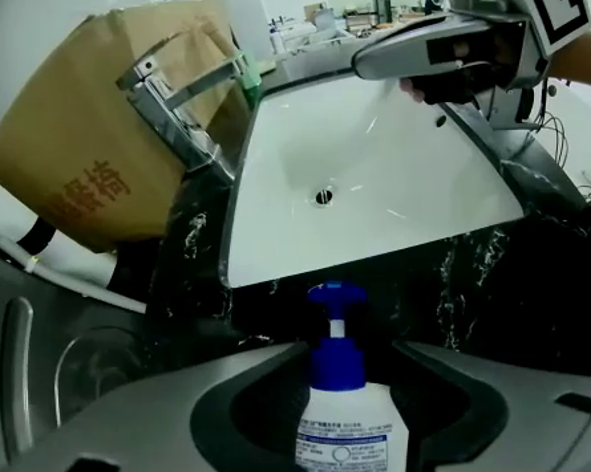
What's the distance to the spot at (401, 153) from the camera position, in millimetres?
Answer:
227 mm
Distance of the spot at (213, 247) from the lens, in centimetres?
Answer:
21.1 cm
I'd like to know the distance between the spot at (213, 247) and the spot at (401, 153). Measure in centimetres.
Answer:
25.3 cm
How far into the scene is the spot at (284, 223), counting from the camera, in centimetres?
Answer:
22.0 cm
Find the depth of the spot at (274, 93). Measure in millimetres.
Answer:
417 mm
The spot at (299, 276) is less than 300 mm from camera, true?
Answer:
yep
